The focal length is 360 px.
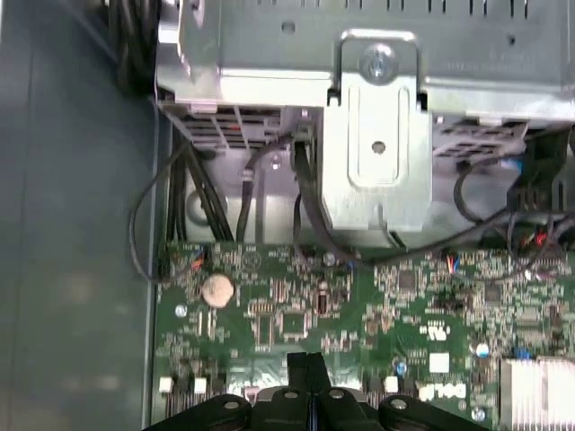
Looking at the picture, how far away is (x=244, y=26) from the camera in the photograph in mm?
152

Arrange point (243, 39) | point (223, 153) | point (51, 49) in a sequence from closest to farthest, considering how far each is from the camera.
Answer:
point (51, 49), point (243, 39), point (223, 153)

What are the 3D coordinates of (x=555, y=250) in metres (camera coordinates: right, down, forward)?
(0.178, 0.020, 0.232)

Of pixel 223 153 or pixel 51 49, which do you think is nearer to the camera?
pixel 51 49

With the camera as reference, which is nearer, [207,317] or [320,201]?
[320,201]

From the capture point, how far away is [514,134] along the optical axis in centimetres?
17.9

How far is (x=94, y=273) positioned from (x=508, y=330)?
25.0cm

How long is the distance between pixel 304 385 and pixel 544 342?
0.205 meters

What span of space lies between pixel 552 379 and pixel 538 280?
6.2 cm

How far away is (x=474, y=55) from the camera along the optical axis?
0.513ft

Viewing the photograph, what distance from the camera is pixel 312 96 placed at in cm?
15.5

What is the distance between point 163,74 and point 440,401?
0.251 m

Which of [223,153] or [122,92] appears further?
[223,153]

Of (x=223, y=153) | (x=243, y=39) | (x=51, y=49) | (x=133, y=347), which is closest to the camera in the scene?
(x=51, y=49)

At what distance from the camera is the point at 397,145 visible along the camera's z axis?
0.154 meters

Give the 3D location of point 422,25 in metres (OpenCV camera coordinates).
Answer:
(0.060, -0.085, 0.156)

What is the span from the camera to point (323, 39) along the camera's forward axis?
0.506 feet

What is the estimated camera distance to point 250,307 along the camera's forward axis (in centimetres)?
22.9

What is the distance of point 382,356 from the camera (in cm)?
23.1

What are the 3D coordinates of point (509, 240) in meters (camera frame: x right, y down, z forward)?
(0.145, 0.014, 0.229)

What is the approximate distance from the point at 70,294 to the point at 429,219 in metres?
0.218

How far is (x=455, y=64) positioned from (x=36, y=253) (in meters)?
0.180

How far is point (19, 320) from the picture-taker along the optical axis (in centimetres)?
10.9
